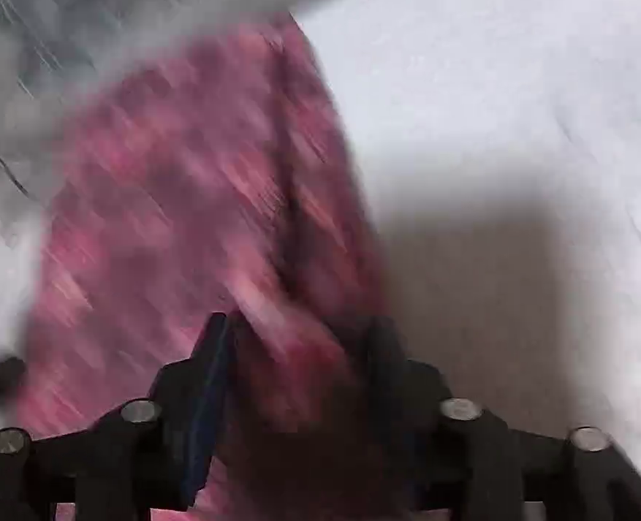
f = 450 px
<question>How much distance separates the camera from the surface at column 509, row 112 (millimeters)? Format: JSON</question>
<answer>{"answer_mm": 166}</answer>
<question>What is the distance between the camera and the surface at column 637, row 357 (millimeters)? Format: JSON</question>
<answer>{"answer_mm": 108}</answer>
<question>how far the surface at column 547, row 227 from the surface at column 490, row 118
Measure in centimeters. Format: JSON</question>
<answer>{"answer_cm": 5.7}</answer>
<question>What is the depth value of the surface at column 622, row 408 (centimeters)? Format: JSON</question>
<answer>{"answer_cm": 10.6}</answer>
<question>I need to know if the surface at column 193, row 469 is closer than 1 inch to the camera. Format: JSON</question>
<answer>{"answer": false}</answer>
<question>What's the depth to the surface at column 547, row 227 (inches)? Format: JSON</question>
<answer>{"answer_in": 5.5}</answer>
